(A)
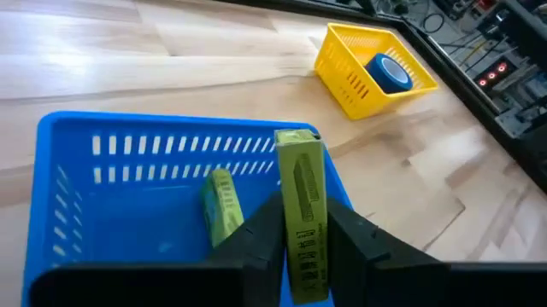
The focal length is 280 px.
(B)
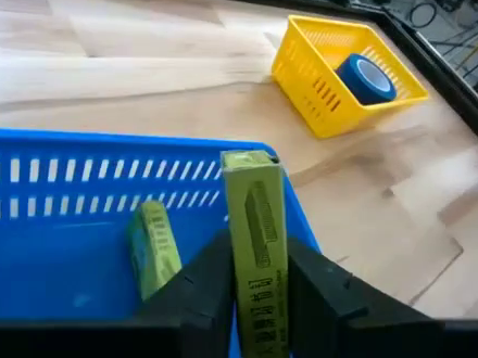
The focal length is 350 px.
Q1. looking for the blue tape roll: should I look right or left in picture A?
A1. right

